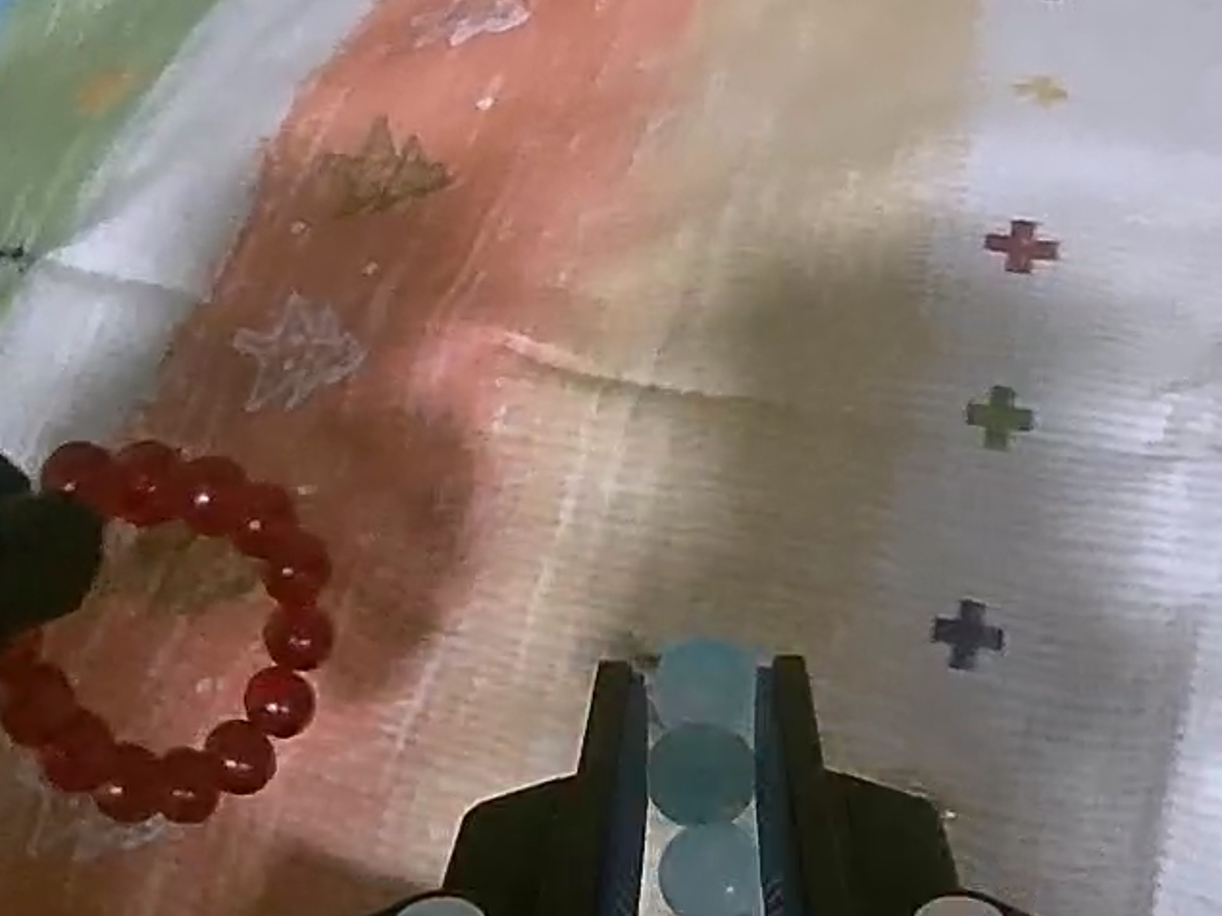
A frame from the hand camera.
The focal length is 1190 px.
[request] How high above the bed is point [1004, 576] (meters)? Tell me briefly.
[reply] Relative to the bed, the height of point [1004, 576] is 0.000m.
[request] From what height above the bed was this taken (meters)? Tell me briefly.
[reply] The lens's height over the bed is 0.254m.
